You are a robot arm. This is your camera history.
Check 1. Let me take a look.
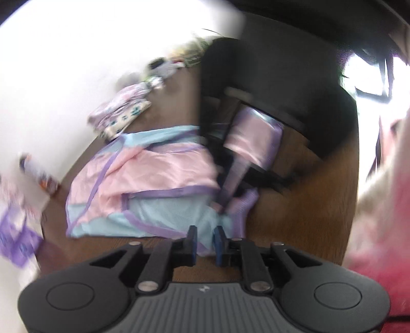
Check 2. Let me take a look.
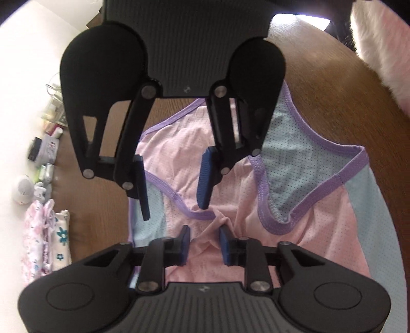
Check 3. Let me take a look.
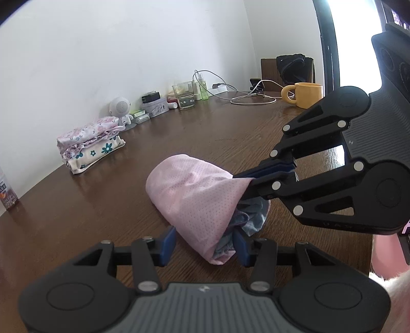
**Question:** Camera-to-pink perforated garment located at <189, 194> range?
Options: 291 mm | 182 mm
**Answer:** 182 mm

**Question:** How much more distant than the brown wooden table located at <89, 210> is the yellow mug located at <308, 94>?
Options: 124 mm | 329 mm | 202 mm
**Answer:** 202 mm

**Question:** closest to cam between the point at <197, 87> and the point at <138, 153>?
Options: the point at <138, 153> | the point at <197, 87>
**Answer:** the point at <138, 153>

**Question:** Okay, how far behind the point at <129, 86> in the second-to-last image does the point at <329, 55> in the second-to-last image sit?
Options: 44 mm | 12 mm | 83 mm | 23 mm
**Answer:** 83 mm

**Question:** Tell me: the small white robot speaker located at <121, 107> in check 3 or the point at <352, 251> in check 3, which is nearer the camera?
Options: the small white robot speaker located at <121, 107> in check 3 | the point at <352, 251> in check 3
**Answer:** the point at <352, 251> in check 3

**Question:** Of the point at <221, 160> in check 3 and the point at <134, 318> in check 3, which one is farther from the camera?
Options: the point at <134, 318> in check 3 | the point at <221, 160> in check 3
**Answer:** the point at <221, 160> in check 3

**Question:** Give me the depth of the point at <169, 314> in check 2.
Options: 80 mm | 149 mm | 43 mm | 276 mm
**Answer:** 43 mm

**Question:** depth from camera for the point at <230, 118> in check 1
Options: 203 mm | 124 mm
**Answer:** 124 mm

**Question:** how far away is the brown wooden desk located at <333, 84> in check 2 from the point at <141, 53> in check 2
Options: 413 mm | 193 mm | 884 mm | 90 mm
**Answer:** 193 mm

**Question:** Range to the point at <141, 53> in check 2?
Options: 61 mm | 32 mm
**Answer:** 61 mm

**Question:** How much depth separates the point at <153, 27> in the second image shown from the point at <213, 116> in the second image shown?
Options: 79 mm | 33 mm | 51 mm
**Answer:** 51 mm

